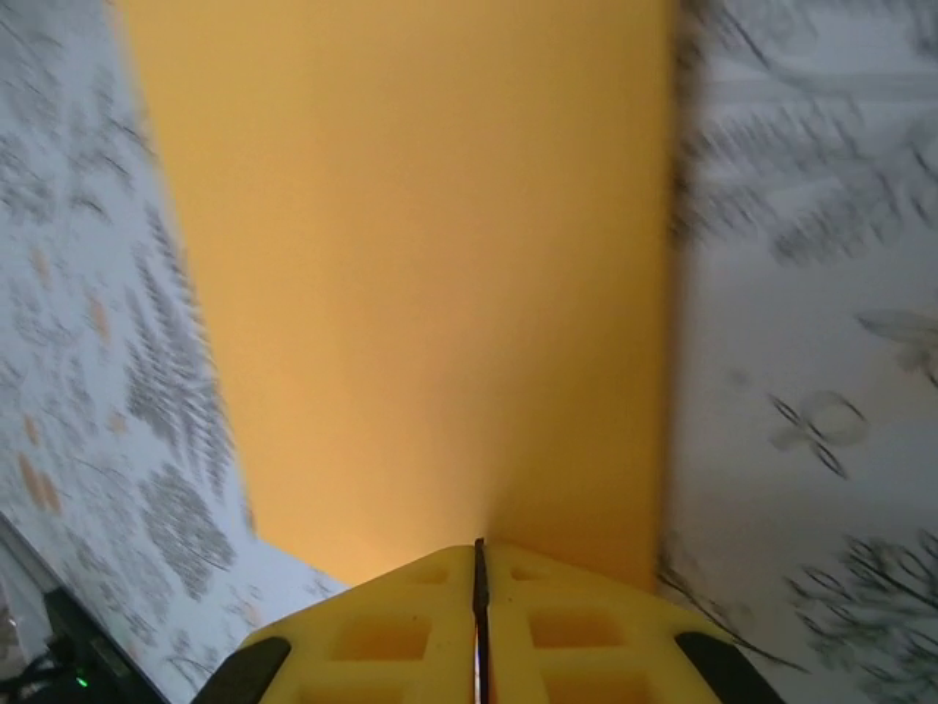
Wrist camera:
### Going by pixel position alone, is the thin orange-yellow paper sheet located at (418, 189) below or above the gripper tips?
Above.

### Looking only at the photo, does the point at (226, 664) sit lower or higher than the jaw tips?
Lower.

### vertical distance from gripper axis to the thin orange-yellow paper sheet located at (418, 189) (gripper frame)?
Up: 5.6 cm.

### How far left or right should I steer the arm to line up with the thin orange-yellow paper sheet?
Left: 1.0 cm.

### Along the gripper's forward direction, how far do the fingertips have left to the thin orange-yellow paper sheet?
3.0 cm.

